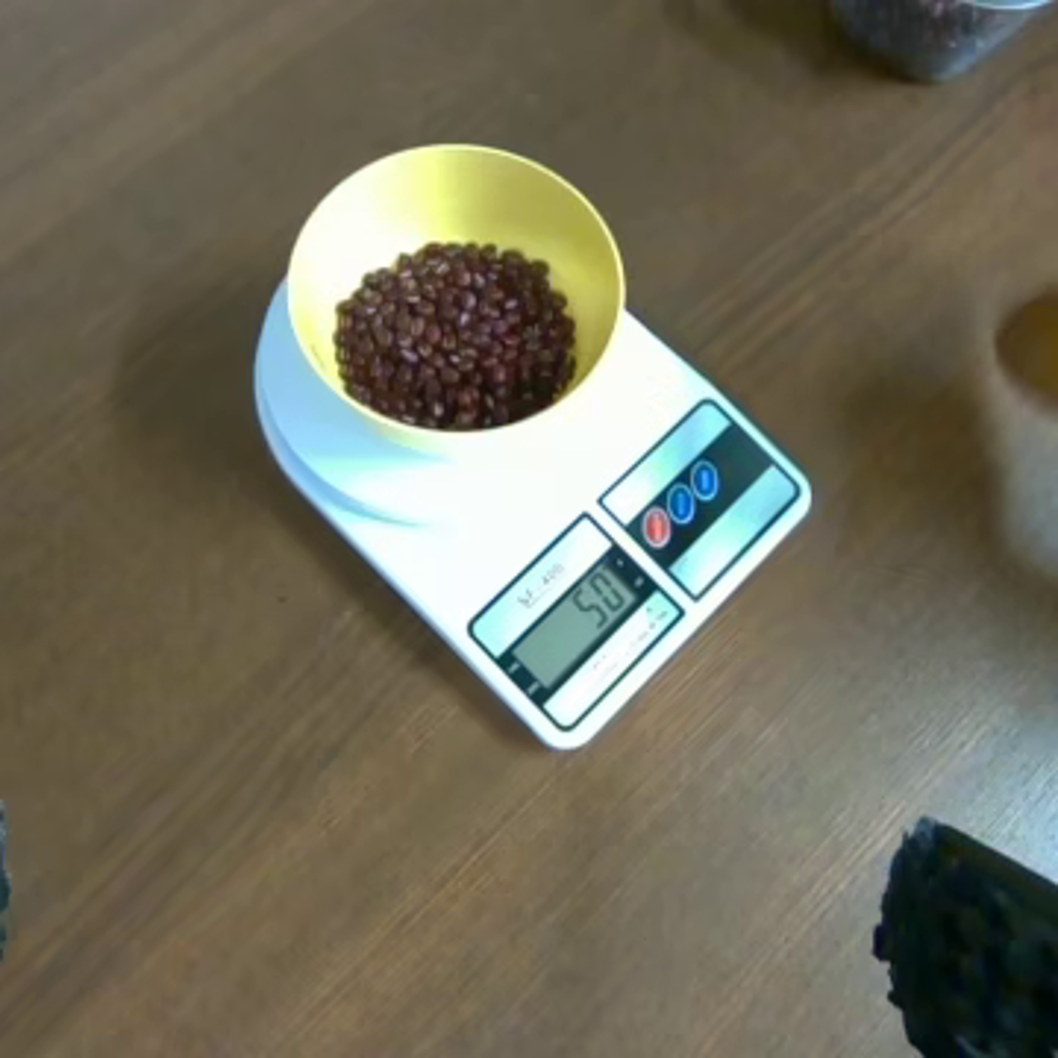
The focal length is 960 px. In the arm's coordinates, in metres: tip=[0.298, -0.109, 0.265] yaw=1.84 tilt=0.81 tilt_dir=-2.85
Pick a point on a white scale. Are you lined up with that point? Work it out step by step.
White scale: pixel (565, 553)
Going straight down, the gripper lands at: (468, 881)
Gap right in the picture ≈ 0.037 m
Gap up in the picture ≈ 0.120 m
Picture right, in the arm's axes = (cos(yaw), sin(yaw)) = (cos(1.84), sin(1.84)) = (-0.266, 0.964)
Picture up, in the arm's axes = (-sin(yaw), cos(yaw)) = (-0.964, -0.266)
Move = gap right × picture right + gap up × picture up = 0.037 × (-0.266, 0.964) + 0.120 × (-0.964, -0.266) = (-0.126, 0.004) m
New position = tip + move = (0.298, -0.109) + (-0.126, 0.004) = (0.172, -0.105) m
Length of the move = √((-0.126)² + 0.004²) = 0.126 m
Lined up (within 0.02 m)? 0.126 ≥ 0.02, so no
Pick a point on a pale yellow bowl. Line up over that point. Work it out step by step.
Pale yellow bowl: pixel (454, 192)
Going straight down, the gripper lands at: (468, 881)
Gap right in the picture ≈ -0.007 m
Gap up in the picture ≈ 0.252 m
Picture right, in the arm's axes = (cos(yaw), sin(yaw)) = (cos(1.84), sin(1.84)) = (-0.266, 0.964)
Picture up, in the arm's axes = (-sin(yaw), cos(yaw)) = (-0.964, -0.266)
Move = gap right × picture right + gap up × picture up = -0.007 × (-0.266, 0.964) + 0.252 × (-0.964, -0.266) = (-0.241, -0.074) m
New position = tip + move = (0.298, -0.109) + (-0.241, -0.074) = (0.057, -0.183) m
Length of the move = √((-0.241)² + (-0.074)²) = 0.252 m
Already lined up (within 0.02 m)? 0.252 ≥ 0.02, so no
